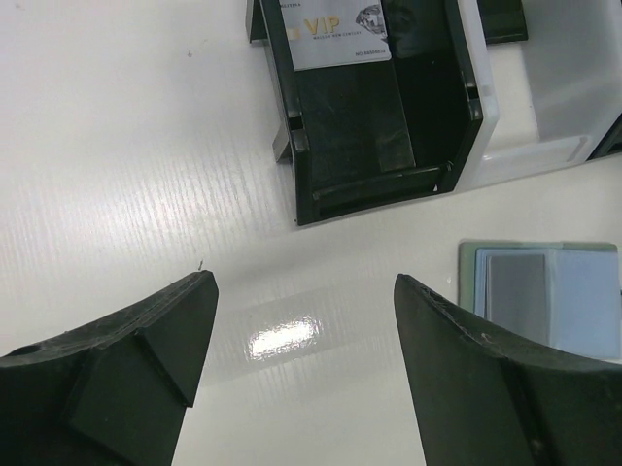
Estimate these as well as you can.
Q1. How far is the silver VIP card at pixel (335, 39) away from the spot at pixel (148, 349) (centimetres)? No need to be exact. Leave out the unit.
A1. 27

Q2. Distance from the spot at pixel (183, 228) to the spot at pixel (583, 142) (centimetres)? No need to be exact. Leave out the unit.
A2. 30

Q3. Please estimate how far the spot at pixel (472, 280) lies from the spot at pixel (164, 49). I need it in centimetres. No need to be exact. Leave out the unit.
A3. 29

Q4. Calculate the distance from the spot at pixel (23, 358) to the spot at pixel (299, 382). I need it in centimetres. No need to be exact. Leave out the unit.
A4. 24

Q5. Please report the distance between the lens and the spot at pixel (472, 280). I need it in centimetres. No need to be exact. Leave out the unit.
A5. 31

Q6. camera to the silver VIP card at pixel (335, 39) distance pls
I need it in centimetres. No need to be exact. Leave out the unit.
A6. 29

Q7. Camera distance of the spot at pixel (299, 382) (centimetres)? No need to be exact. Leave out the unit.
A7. 29

